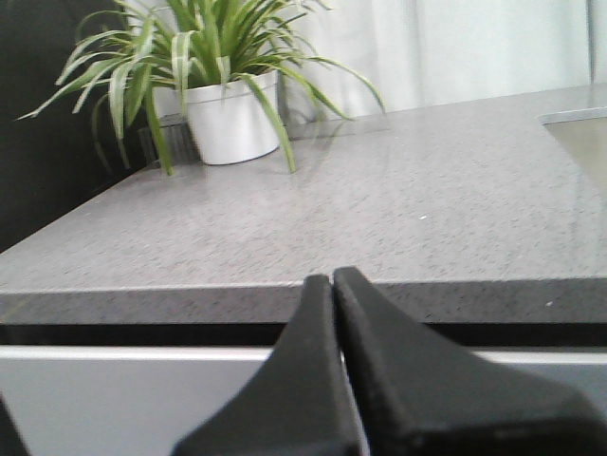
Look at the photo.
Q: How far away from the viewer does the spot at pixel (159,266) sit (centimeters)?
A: 44.9
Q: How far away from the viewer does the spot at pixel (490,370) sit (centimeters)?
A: 6.4
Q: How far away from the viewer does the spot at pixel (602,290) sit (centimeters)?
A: 29.8
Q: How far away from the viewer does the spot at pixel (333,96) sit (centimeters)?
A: 91.1
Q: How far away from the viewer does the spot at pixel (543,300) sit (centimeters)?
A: 31.1
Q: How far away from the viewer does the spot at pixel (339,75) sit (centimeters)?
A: 89.2
